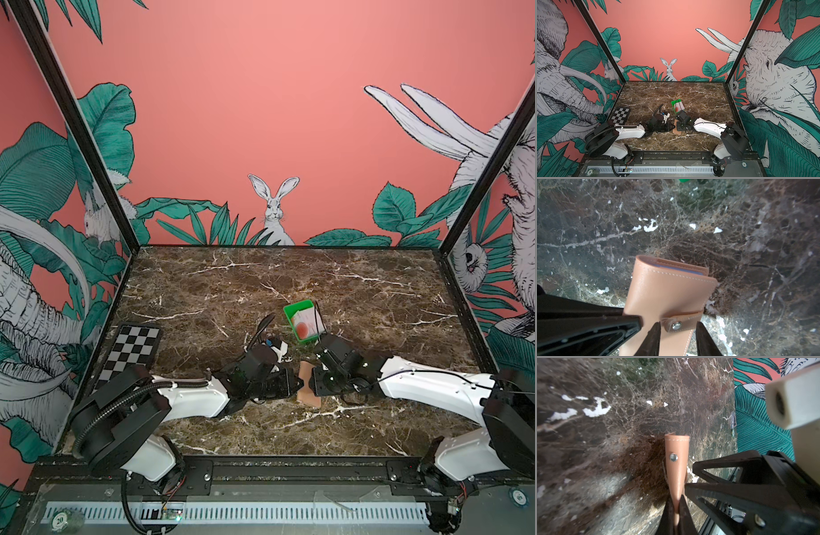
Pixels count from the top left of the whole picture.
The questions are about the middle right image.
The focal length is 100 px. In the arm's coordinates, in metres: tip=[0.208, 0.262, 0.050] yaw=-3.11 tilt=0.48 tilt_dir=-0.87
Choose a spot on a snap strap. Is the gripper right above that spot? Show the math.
Snap strap: pixel (682, 324)
Spot straight below the gripper: (677, 327)
Gap right in the picture ≈ 0.005 m
Gap up in the picture ≈ 0.004 m
Picture right, in the arm's axes = (cos(yaw), sin(yaw)) = (cos(-3.11), sin(-3.11)) = (-1.000, -0.032)
Picture up, in the arm's axes = (-sin(yaw), cos(yaw)) = (0.032, -1.000)
Move = gap right * picture right + gap up * picture up = 0.005 * (-1.000, -0.032) + 0.004 * (0.032, -1.000) = (-0.005, -0.004) m
New position = tip + move = (0.208, 0.262) + (-0.005, -0.004) = (0.203, 0.258) m
Distance to move = sqrt((-0.005)^2 + (-0.004)^2) = 0.006 m
Lined up (within 0.02 m)? 0.006 < 0.02, so yes
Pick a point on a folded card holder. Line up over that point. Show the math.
Folded card holder: pixel (668, 289)
Spot straight below the gripper: (677, 327)
Gap right in the picture ≈ -0.005 m
Gap up in the picture ≈ 0.036 m
Picture right, in the arm's axes = (cos(yaw), sin(yaw)) = (cos(-3.11), sin(-3.11)) = (-1.000, -0.032)
Picture up, in the arm's axes = (-sin(yaw), cos(yaw)) = (0.032, -1.000)
Move = gap right * picture right + gap up * picture up = -0.005 * (-1.000, -0.032) + 0.036 * (0.032, -1.000) = (0.006, -0.036) m
New position = tip + move = (0.208, 0.262) + (0.006, -0.036) = (0.214, 0.226) m
Distance to move = sqrt(0.006^2 + (-0.036)^2) = 0.036 m
Lined up to begin with (within 0.02 m)? 0.036 >= 0.02, so no
